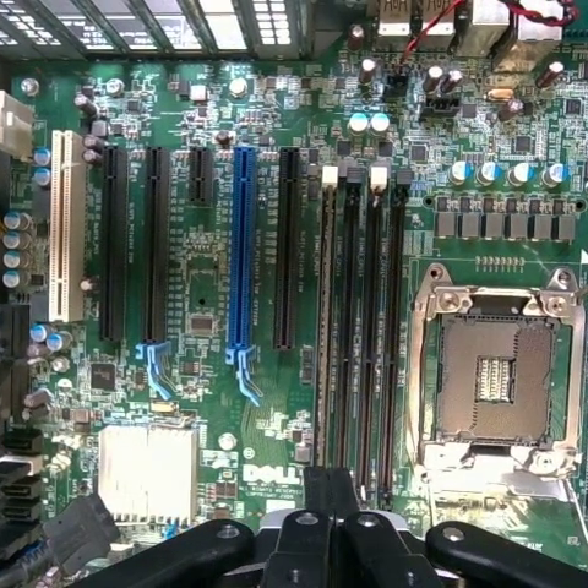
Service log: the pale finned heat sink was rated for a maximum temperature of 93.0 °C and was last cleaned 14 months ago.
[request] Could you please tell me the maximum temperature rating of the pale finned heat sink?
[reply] 93.0 °C
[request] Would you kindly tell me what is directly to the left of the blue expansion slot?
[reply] A short black slot
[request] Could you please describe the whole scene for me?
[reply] A green computer motherboard is seen from above, with a row of expansion slots on the left, long memory slots in the middle and a metal-framed processor socket on the right. A black gripper reaches in from the bottom edge, and metal slot covers line the top left.
[request] how far away is the empty processor socket at x=499, y=379 from the camera in this shot
[reply] 21.9cm
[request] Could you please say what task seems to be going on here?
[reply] A gripper seems to be working on the motherboard inside a computer, perhaps around the memory slots.
[request] How wide is the empty processor socket at x=499, y=379, for grasping purposes?
[reply] 4.8cm
